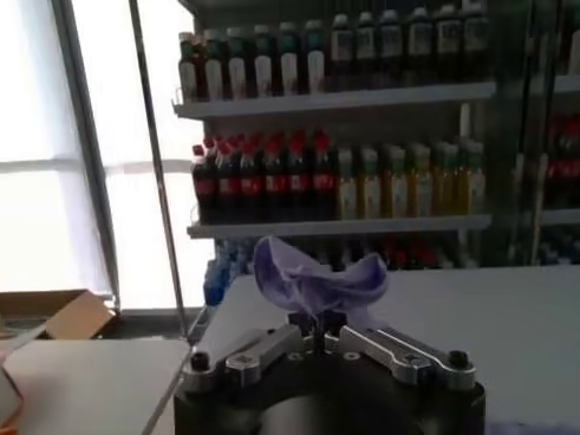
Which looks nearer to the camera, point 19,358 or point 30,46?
point 19,358

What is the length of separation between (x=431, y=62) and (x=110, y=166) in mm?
1476

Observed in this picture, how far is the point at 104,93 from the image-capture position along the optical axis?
1.77m

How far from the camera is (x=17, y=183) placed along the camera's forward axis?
1934 mm

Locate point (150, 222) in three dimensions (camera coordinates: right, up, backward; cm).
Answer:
(-68.3, -2.6, -191.1)

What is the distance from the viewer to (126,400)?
0.39m

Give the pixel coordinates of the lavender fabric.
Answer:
(319, 278)

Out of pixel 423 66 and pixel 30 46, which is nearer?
pixel 423 66

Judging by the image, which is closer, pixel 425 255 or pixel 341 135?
pixel 425 255

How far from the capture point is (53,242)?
6.579ft

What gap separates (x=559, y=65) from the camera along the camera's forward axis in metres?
1.07

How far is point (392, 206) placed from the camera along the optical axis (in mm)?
1145

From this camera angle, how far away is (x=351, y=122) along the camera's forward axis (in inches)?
55.26

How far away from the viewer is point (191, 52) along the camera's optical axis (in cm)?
111.7

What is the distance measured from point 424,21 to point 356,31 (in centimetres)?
18.8

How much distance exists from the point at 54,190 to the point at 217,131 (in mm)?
1015

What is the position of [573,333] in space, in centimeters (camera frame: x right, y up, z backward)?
(32.5, -13.3, -43.8)

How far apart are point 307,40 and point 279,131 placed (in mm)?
386
